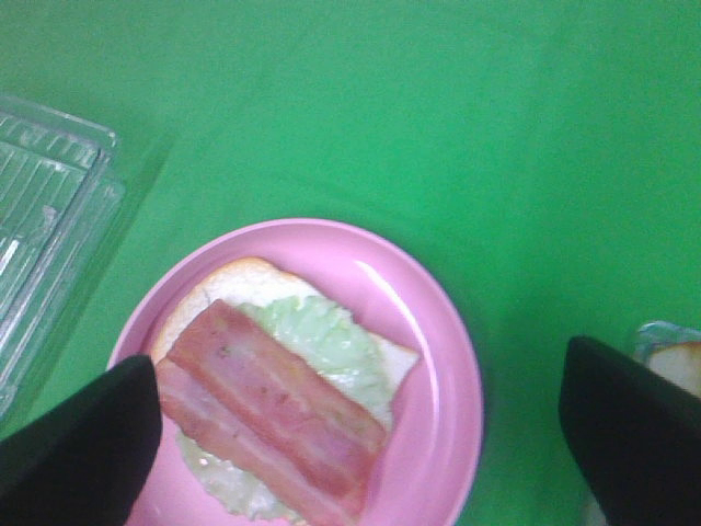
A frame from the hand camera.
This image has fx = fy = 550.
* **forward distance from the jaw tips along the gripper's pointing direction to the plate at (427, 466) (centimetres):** 14.0
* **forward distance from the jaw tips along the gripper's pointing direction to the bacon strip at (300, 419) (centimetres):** 13.9
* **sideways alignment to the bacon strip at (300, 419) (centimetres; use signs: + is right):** -2.4
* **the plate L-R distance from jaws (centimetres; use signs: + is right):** 4.6
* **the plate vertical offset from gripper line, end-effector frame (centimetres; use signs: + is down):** 15.3
